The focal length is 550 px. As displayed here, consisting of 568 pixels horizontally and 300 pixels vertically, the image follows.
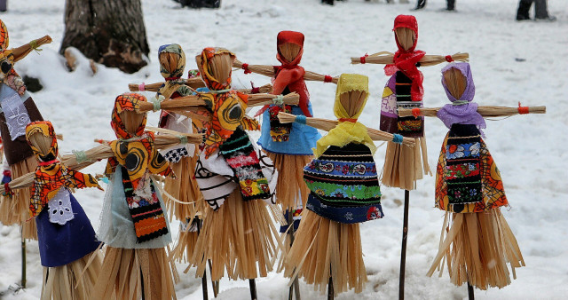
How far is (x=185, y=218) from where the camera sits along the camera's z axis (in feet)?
9.40

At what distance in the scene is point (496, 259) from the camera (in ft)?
7.76

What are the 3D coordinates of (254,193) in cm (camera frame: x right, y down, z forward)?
(-12, 17, 213)

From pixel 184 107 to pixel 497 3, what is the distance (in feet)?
33.3

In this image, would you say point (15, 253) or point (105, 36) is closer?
point (15, 253)

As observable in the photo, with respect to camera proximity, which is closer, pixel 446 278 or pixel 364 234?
pixel 446 278

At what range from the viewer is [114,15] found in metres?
5.32

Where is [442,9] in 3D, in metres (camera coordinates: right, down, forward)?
(2.80, -2.48, 9.69)

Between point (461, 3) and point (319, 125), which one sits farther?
point (461, 3)

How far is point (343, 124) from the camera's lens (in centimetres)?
214

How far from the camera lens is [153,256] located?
2.13 meters

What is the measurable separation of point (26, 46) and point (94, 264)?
1.17 meters

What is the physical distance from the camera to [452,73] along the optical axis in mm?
2301

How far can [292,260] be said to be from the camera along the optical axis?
2295 millimetres

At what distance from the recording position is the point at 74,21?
5324mm

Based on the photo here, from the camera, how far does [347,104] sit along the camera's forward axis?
2.13 meters

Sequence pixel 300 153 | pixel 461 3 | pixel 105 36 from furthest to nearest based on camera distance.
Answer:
1. pixel 461 3
2. pixel 105 36
3. pixel 300 153

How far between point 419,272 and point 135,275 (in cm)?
170

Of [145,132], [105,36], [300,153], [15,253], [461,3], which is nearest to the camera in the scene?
[145,132]

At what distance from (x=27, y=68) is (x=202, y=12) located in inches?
123

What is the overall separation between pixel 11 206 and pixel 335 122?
1.90 m

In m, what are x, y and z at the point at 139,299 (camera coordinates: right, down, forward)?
(-0.56, 0.58, 2.14)

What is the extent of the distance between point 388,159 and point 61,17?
230 inches
